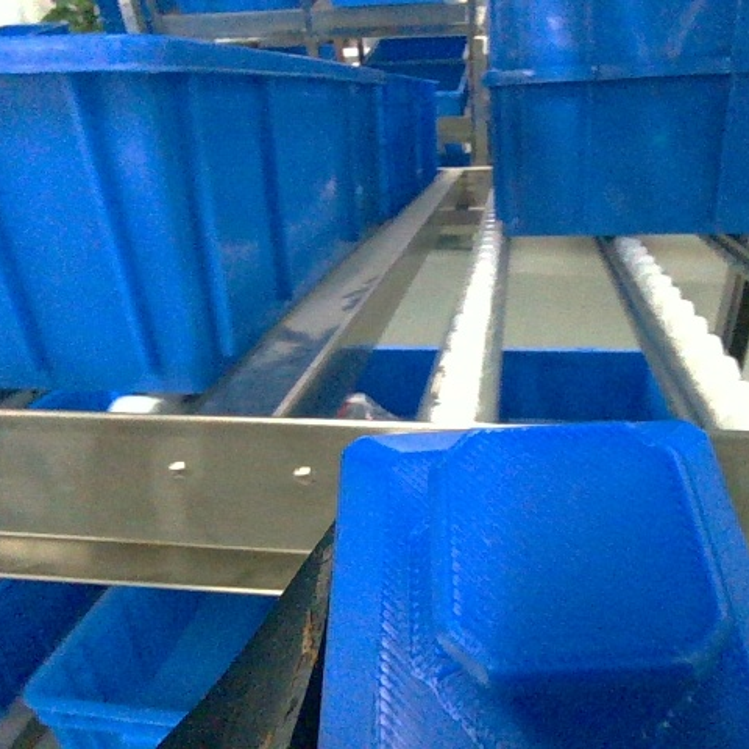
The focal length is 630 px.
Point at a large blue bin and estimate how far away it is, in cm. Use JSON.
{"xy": [152, 191], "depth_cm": 29.4}
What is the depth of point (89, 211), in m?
0.294
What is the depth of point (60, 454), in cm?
28.3
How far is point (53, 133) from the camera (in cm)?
28.0
